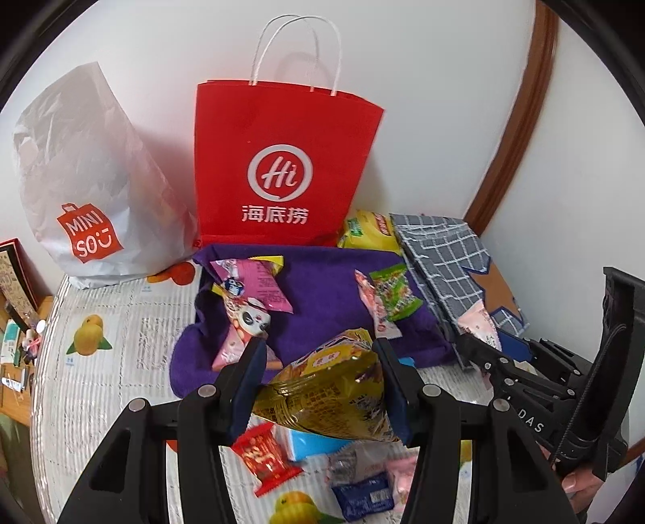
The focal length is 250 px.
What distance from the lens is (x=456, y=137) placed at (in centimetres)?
43.8

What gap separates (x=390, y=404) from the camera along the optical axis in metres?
0.084

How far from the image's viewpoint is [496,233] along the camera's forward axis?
1.872ft

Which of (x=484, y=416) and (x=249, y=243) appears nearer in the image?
(x=484, y=416)

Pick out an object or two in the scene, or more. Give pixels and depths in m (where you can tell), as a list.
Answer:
- red paper bag (282, 161): 0.288 m
- pink packet (258, 282): 0.296 m
- panda packet (246, 323): 0.249 m
- purple cloth (322, 290): 0.382 m
- white Miniso bag (80, 181)
- green packet (390, 290): 0.353 m

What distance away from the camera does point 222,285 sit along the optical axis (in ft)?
0.977

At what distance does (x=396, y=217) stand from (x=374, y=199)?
0.225 ft

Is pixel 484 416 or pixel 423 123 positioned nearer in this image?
pixel 484 416

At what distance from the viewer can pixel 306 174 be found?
1.015 ft

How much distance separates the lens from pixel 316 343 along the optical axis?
1.040 ft

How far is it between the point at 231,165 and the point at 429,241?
40.4 cm

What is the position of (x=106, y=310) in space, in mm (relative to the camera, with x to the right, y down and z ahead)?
(-309, 45, 261)

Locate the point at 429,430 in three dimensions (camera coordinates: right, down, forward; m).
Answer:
(0.032, 0.043, 0.057)

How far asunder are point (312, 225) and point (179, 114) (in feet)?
0.954

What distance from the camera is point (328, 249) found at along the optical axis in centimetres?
40.4

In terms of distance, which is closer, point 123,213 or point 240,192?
point 123,213

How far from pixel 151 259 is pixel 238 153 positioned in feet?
0.634

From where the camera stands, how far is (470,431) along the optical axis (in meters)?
0.059
